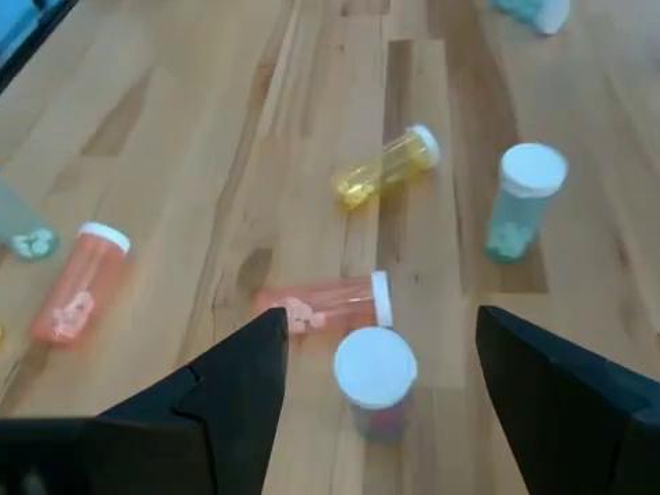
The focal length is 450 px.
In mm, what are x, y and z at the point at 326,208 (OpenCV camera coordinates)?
(-2, -23, 262)

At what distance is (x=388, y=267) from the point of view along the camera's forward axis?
23.4 centimetres

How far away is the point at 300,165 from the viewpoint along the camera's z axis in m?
0.28

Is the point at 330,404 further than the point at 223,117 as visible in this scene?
No

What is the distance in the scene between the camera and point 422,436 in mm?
185

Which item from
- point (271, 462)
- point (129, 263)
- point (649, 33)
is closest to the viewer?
point (271, 462)

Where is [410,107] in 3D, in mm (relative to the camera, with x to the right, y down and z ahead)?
(56, -96, 305)

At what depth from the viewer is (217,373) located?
72 mm

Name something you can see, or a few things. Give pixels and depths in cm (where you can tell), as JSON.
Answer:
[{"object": "pink bottle", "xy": [326, 299], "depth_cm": 21.8}, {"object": "white cap", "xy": [374, 377]}]

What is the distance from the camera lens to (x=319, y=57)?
0.35 meters

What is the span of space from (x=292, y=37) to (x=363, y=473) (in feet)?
1.09

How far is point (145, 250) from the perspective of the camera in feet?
0.85

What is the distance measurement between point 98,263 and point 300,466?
0.15 meters

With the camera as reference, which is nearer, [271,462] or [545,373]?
[545,373]

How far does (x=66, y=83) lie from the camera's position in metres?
0.37

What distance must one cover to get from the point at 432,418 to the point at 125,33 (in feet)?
1.35

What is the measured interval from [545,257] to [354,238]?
0.10 meters

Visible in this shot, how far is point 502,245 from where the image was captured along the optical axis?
0.22m
